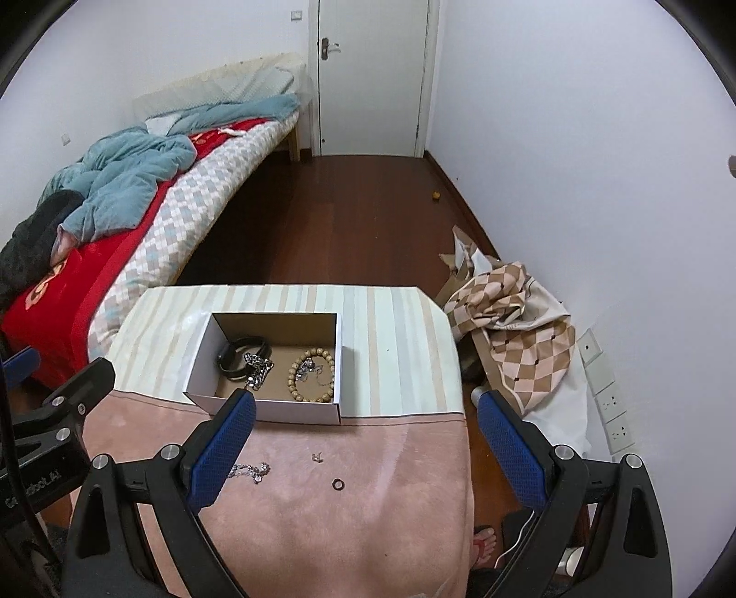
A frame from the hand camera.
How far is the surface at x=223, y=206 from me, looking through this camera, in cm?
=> 75.4 cm
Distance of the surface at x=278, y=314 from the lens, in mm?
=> 342 mm
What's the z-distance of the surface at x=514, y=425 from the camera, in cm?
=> 8.0 cm
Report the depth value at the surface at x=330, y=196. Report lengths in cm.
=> 158.5 cm
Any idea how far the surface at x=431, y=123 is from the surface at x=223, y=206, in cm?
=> 187.3 cm
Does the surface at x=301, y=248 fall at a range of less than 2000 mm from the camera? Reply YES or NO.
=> YES
